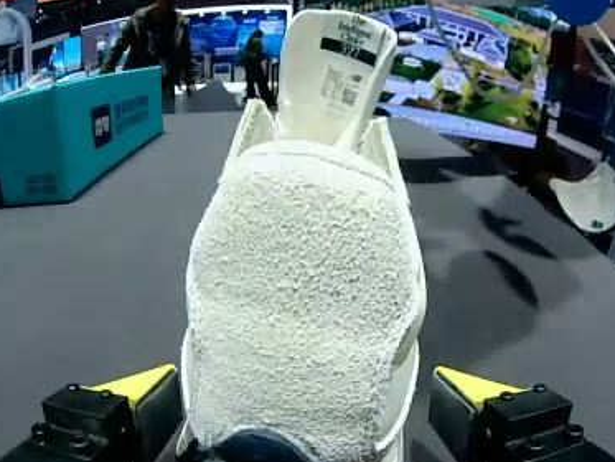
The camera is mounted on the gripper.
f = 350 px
**Question:** what depth is the point at x=178, y=302 at
**Answer:** 8.3 inches

**Question:** what depth is the point at x=325, y=38 at
**Answer:** 7.2 inches

**Question:** what depth is the point at x=566, y=119 at
**Answer:** 147.0 inches

**Question:** what depth is the point at x=521, y=314 at
**Answer:** 8.2 inches

**Question:** what depth is the point at x=60, y=190 at
**Answer:** 13.4 inches

